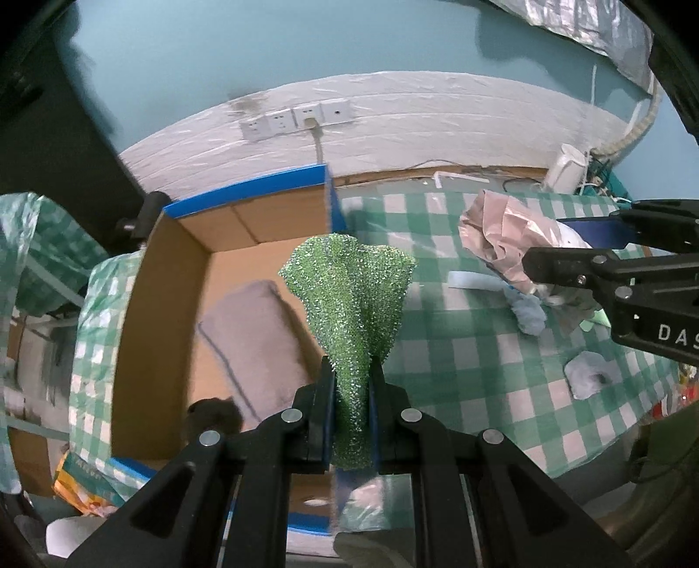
Okay, the surface at x=154, y=385 versus the surface at x=339, y=372: which one's closer to the camera?
=> surface at x=339, y=372
Find which of the surface at x=533, y=278 and the surface at x=372, y=395 lies farther from the camera.
=> surface at x=533, y=278
Depth of the surface at x=521, y=244 from the viewer in inches? Number only.
=> 4.6
Work out how far the surface at x=519, y=357 is from the camera's viewpoint. In inches, please. Number only.
=> 10.4
How far does the surface at x=535, y=153 lie from the point of view of this shot in inches? Number only.
=> 30.7
